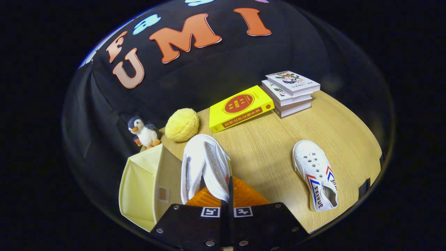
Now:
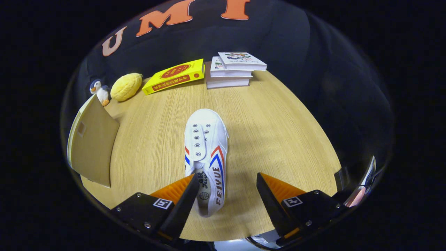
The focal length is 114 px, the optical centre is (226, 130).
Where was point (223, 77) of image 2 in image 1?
[291, 104]
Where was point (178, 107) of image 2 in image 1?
[267, 141]
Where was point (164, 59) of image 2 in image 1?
[209, 90]
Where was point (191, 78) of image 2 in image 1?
[264, 110]
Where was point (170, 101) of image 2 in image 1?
[252, 137]
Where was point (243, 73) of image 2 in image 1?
[305, 97]
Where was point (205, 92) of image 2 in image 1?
[281, 122]
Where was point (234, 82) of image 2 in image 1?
[300, 106]
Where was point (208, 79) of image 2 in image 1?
[278, 108]
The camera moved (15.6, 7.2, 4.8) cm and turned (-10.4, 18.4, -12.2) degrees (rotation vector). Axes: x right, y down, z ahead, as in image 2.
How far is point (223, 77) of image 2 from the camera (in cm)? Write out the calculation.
Same point in image 1: (291, 104)
Lens distortion: too large to triangulate
Estimated depth ≈ 36.8 cm
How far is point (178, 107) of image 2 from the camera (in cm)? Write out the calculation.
Same point in image 1: (267, 141)
Lens distortion: too large to triangulate
Estimated depth ≈ 32.3 cm
